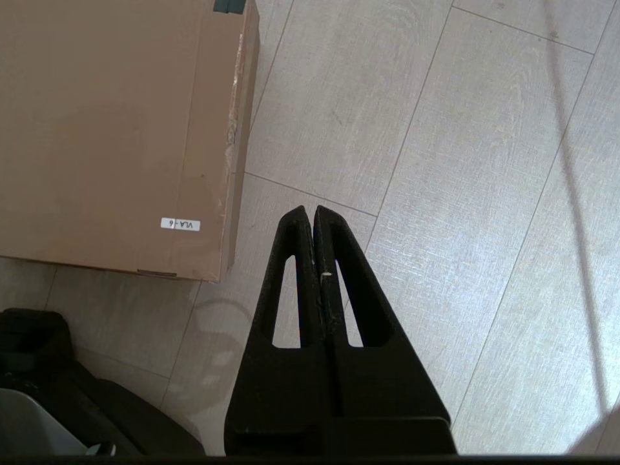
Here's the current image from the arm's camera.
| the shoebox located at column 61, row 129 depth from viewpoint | 17.1 inches |
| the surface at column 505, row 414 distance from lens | 27.0 inches |
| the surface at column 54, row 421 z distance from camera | 15.3 inches |
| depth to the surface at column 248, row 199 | 24.7 inches |
